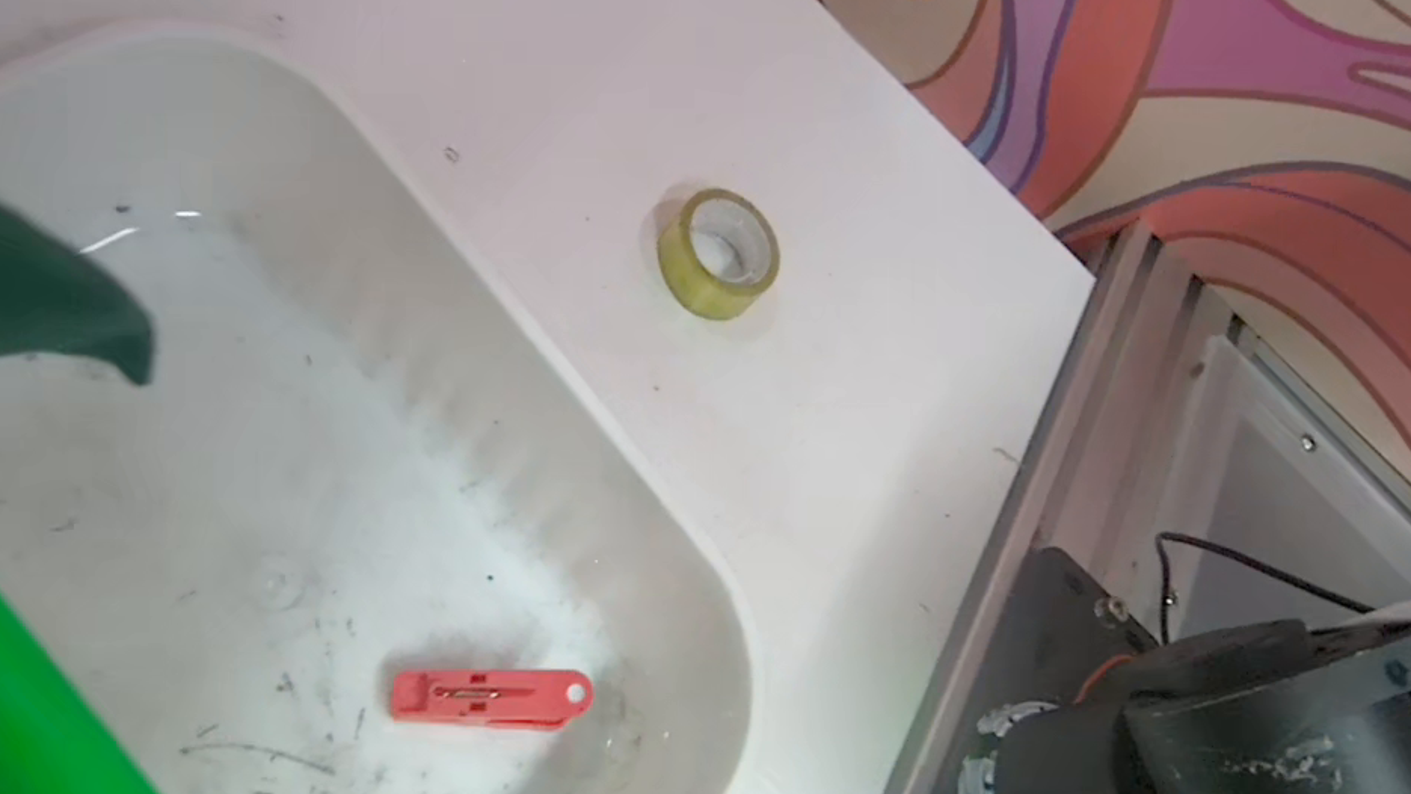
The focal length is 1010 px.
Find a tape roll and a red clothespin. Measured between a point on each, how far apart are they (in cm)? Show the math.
Tape roll: at (719, 249), depth ≈ 39.5 cm
Red clothespin: at (494, 693), depth ≈ 28.8 cm
Offset across the image ≈ 16.6 cm
Depth offset = 39.5 − 28.8 = 10.7 cm
Distance = √(offset across the image² + depth offset²) = √(16.6² + 10.7²) = 19.7 cm
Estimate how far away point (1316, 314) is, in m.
0.506
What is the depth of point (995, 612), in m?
0.395
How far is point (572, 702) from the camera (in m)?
0.285
